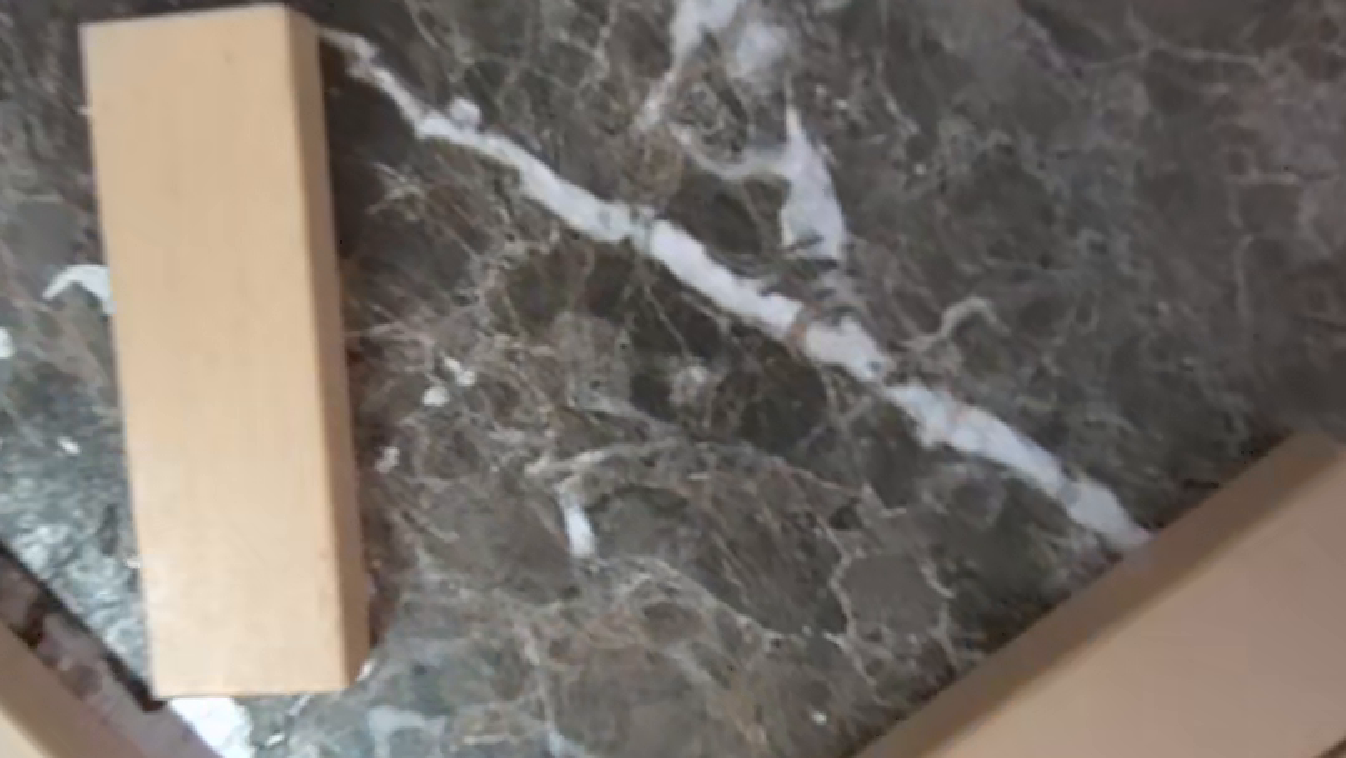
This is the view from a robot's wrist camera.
(1) Am I right that the block at column 204, row 85 is wider than 75 mm? Reply YES or NO.
Solution: NO.
(2) Estimate the distance from the camera to the block at column 204, row 85.
Solution: 152 mm.
